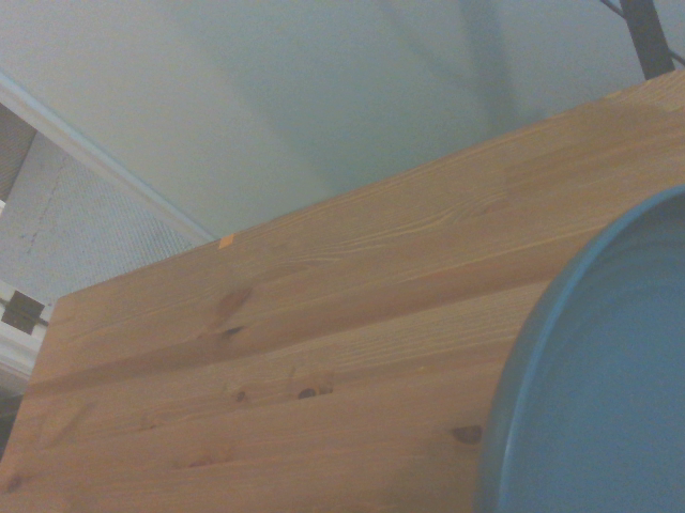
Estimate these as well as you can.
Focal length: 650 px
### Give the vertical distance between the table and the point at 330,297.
0 millimeters.

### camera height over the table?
421 millimeters.

